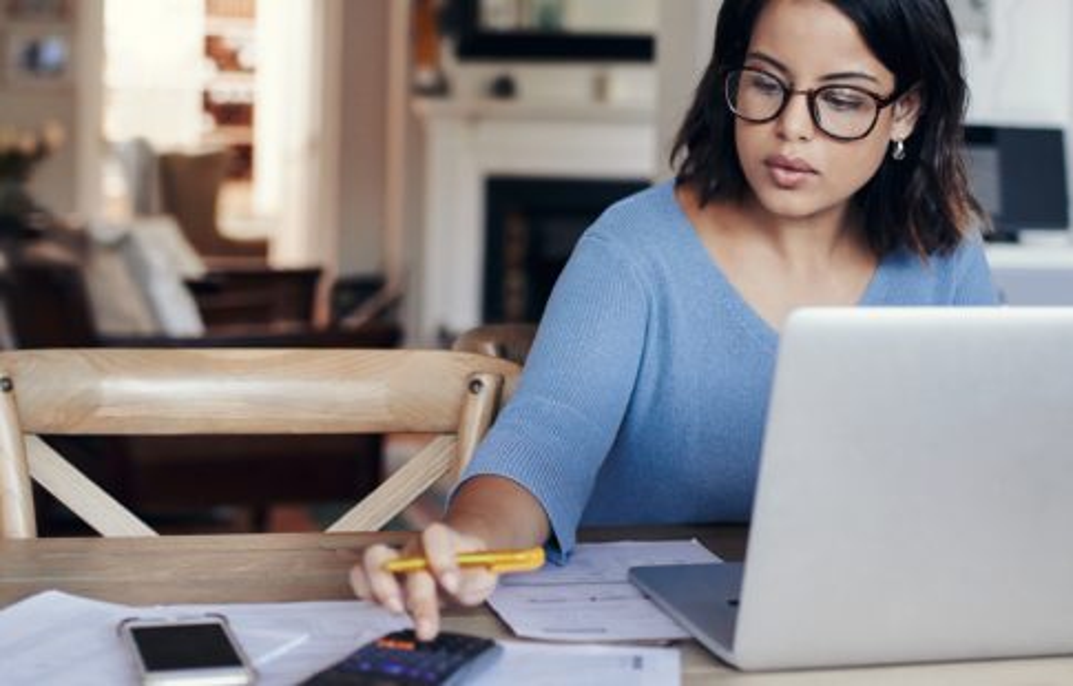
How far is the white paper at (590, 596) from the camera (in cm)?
167.9
